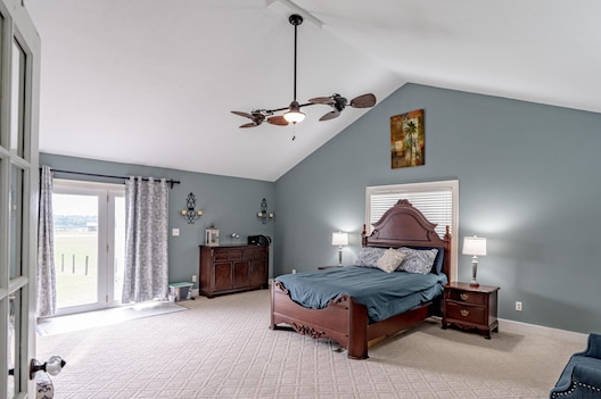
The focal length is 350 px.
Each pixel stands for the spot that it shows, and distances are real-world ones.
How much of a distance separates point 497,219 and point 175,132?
4.86 meters

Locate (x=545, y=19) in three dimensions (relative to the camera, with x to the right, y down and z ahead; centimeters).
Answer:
(156, -114, 219)

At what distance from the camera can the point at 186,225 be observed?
6701 millimetres

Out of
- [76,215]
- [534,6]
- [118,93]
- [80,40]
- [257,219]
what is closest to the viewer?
[534,6]

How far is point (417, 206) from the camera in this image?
219 inches

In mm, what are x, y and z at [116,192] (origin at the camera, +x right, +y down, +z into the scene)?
(-2990, -98, 5955)

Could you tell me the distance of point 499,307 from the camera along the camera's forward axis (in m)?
4.63

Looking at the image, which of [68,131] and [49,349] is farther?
[68,131]

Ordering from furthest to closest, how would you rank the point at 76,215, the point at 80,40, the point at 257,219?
the point at 257,219 > the point at 76,215 > the point at 80,40

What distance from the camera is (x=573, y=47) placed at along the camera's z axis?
2417 mm

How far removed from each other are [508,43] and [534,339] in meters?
3.49

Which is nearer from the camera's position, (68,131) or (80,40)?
(80,40)

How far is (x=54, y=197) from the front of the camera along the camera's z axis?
17.5ft

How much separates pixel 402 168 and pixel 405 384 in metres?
3.65

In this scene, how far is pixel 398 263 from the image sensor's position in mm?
5119

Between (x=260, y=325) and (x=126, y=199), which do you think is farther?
(x=126, y=199)

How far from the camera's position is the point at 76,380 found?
3208 millimetres

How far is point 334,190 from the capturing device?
6.87m

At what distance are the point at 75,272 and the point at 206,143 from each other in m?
2.80

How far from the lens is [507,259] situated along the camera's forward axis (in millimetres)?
4586

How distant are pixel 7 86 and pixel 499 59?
140 inches

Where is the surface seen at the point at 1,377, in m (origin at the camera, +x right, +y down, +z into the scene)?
(-0.73, 0.44, 0.89)

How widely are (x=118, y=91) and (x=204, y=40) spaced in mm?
1281
